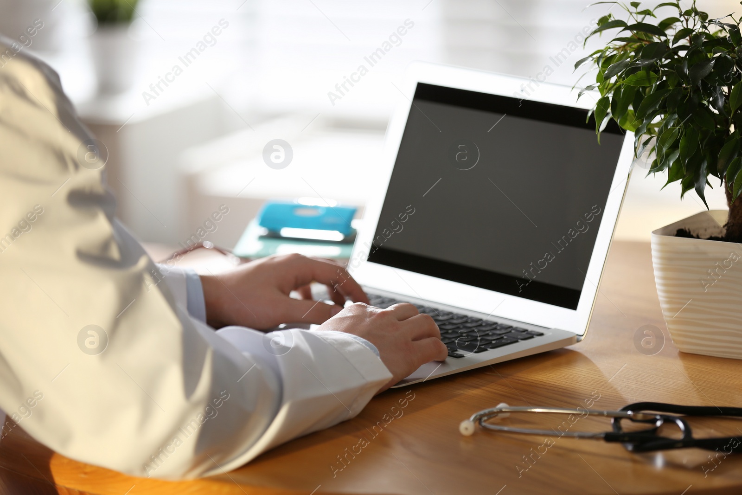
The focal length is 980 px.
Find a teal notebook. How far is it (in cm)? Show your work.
Pixel: (285, 246)
Edges: (237, 242), (351, 251)
Apparent span = √((351 − 237)² + (251 − 242)²) = 114 px
Actual span ≈ 15.7 cm
Distance = focal length × actual span ÷ apparent span = 980 × 15.7 ÷ 114 = 135.0 cm
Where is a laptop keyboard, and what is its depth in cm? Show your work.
Pixel: (466, 330)
Edges: (371, 304), (543, 334)
Apparent span = √((543 − 371)² + (334 − 304)²) = 175 px
Actual span ≈ 18.4 cm
Distance = focal length × actual span ÷ apparent span = 980 × 18.4 ÷ 175 = 103.0 cm
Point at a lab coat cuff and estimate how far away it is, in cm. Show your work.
Pixel: (358, 354)
Edges: (315, 331), (389, 378)
Apparent span = √((389 − 315)² + (378 − 331)²) = 88 px
Actual span ≈ 7.7 cm
Distance = focal length × actual span ÷ apparent span = 980 × 7.7 ÷ 88 = 85.8 cm
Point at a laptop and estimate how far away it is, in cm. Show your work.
Pixel: (491, 214)
Edges: (473, 367), (509, 75)
Apparent span = √((509 − 473)² + (367 − 75)²) = 294 px
Actual span ≈ 33.8 cm
Distance = focal length × actual span ÷ apparent span = 980 × 33.8 ÷ 294 = 112.7 cm
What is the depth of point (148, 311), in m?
0.762
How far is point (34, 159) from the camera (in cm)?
75.9
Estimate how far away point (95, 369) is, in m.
0.749
